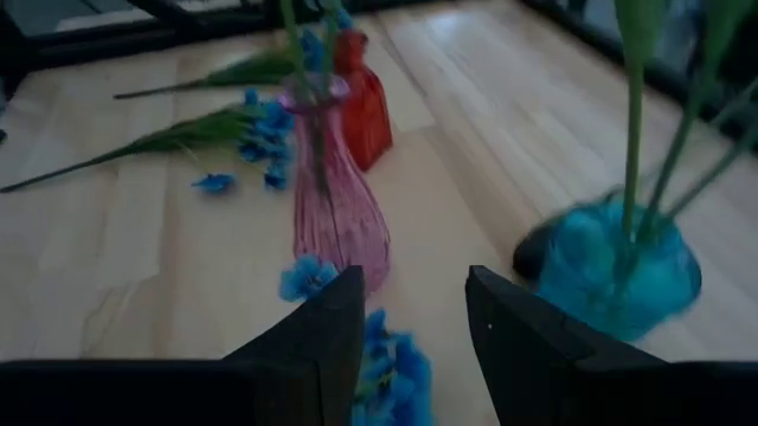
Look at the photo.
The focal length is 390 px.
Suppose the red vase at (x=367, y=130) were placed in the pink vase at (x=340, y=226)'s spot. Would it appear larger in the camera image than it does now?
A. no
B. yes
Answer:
B
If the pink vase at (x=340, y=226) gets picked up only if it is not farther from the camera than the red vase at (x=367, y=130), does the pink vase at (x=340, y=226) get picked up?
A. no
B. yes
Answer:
B
